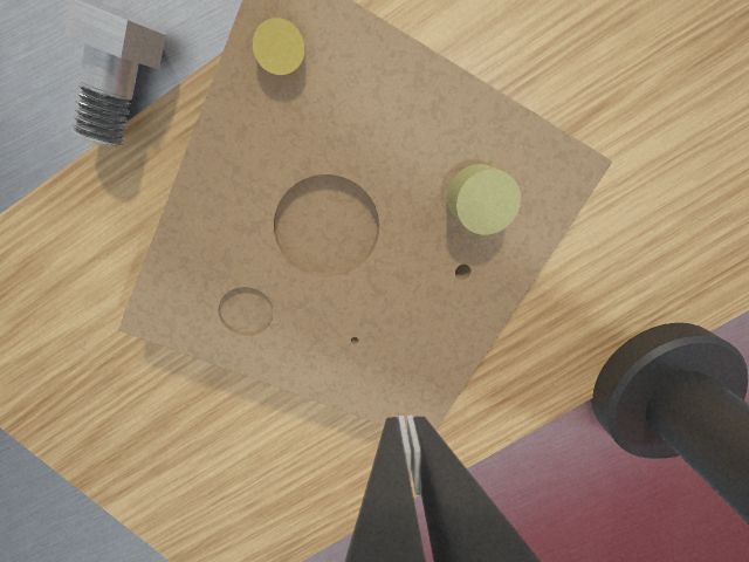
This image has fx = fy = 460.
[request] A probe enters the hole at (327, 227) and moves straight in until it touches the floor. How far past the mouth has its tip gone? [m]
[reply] 0.007 meters
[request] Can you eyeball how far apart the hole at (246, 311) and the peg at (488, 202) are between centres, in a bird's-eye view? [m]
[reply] 0.121 meters
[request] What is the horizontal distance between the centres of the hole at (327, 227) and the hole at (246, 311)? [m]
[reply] 0.057 meters
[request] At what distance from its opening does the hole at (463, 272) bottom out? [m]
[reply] 0.010 meters
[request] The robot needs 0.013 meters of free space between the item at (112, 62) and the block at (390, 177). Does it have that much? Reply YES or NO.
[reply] YES
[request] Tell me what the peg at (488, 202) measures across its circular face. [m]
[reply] 0.028 meters
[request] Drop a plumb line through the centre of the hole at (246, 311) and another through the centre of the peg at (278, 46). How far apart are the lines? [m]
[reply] 0.115 meters
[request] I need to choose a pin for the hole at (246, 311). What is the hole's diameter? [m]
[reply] 0.026 meters
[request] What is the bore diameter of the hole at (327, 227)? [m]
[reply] 0.048 meters
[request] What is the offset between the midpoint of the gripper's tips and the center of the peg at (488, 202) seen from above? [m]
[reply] 0.062 meters
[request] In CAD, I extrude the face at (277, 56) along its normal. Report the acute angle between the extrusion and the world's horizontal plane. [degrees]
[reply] 90°
